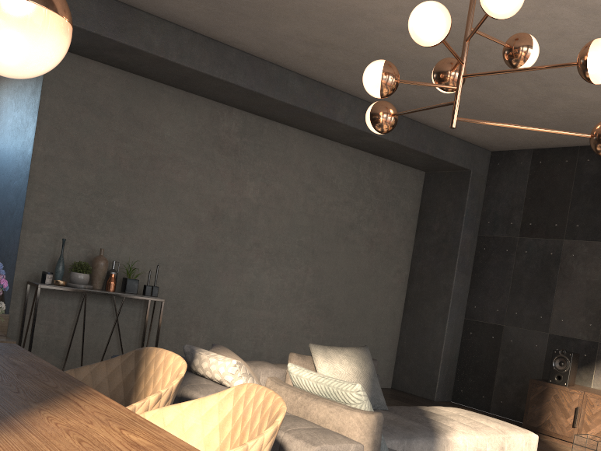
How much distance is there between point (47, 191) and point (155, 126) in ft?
3.78

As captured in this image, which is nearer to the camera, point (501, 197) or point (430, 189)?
point (501, 197)

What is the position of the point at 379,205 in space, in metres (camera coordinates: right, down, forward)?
(0.94, -0.23, 8.22)

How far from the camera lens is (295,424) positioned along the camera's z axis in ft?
8.91

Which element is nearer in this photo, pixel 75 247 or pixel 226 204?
pixel 75 247

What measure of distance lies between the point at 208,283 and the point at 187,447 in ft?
17.8

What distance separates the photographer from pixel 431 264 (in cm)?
831

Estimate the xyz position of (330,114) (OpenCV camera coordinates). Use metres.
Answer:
(0.30, -1.06, 6.79)

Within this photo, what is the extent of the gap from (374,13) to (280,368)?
2.50 m

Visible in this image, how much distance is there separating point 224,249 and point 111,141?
150cm

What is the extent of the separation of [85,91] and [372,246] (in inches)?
144

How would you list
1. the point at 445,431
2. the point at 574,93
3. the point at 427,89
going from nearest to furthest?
the point at 445,431 < the point at 574,93 < the point at 427,89

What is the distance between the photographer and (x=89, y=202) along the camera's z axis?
6.16 metres

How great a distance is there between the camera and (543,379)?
675cm

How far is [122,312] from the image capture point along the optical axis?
250 inches

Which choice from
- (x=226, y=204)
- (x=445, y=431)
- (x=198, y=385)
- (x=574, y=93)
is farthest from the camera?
(x=226, y=204)

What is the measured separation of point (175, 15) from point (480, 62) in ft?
7.89

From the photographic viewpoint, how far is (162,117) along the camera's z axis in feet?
21.5

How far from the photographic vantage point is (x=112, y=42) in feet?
18.2

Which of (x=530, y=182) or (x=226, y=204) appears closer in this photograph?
(x=226, y=204)

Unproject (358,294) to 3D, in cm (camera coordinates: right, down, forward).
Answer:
(69, 81, 808)

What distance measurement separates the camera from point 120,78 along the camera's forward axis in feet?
20.7

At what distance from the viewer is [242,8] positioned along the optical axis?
5225 mm
